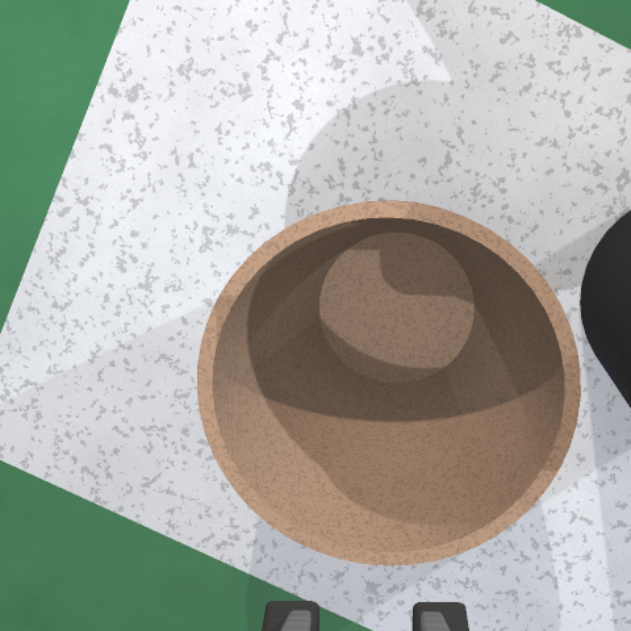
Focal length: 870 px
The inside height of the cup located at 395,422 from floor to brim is 8.6 centimeters.
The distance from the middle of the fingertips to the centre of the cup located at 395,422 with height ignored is 2.1 centimeters.
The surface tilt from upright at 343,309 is 90 deg.
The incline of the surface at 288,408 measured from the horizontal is 78 deg.
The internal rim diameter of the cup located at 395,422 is 8.7 centimeters.
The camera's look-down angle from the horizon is 74 deg.
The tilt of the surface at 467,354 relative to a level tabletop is 75 deg.
